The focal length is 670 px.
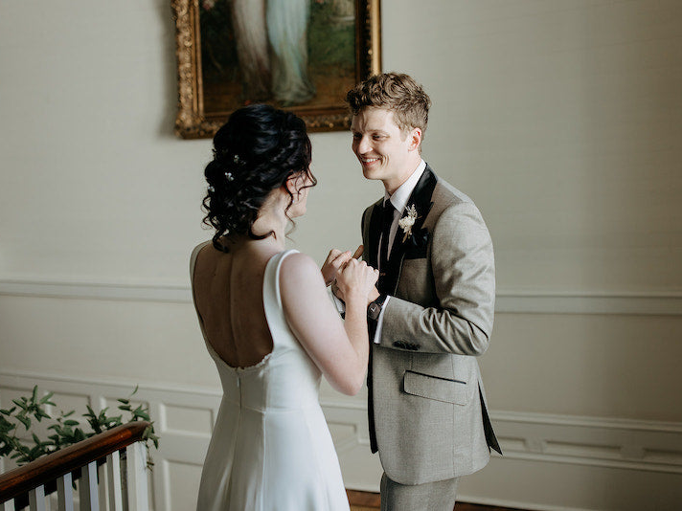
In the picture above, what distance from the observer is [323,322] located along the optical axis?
5.18 ft

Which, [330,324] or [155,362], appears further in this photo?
[155,362]

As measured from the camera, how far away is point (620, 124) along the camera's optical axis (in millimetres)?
3085

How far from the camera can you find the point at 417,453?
1.98m

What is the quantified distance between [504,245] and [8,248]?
10.8 feet

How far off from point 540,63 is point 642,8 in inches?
19.1

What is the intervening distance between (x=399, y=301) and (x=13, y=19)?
12.2 feet

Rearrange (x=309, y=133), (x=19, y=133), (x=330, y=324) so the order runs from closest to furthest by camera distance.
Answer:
(x=330, y=324), (x=309, y=133), (x=19, y=133)

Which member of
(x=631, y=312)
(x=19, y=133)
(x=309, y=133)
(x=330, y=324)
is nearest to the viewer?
(x=330, y=324)

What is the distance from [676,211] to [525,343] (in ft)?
3.02

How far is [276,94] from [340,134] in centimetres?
45

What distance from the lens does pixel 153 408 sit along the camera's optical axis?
416cm

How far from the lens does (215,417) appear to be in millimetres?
3990

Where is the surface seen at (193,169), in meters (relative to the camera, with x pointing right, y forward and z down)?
(-0.87, 3.99, -0.51)

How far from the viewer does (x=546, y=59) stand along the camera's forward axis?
3.17 metres

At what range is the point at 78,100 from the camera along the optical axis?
13.9ft

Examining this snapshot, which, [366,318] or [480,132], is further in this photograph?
[480,132]

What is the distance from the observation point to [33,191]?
445 cm

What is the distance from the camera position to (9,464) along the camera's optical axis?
448cm

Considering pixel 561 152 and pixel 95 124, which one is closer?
pixel 561 152

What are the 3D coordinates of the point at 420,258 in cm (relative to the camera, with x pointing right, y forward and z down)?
(23, 198, 1)

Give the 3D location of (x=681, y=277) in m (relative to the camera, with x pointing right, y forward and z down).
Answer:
(1.55, 3.05, 0.10)

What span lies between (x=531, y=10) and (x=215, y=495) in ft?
8.51
